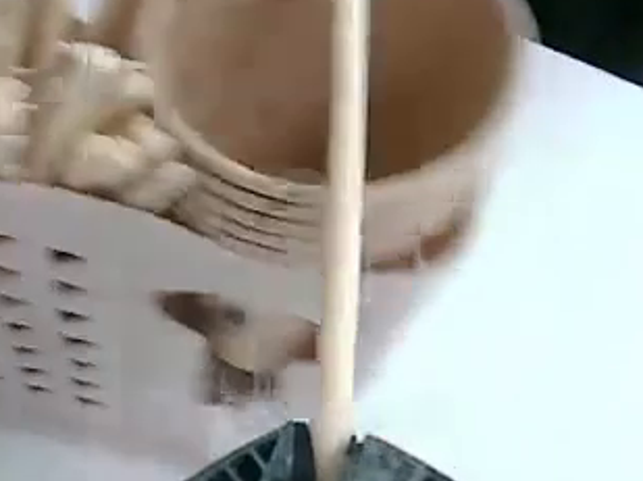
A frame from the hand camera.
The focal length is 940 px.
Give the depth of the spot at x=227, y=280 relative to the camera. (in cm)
22.2 cm
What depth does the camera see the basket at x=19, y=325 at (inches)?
10.2 in
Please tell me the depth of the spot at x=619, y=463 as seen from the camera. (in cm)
34.3 cm
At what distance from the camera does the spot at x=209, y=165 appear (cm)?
19.2 cm
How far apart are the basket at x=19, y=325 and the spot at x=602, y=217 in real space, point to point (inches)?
9.8 in
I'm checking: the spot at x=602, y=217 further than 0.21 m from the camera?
yes
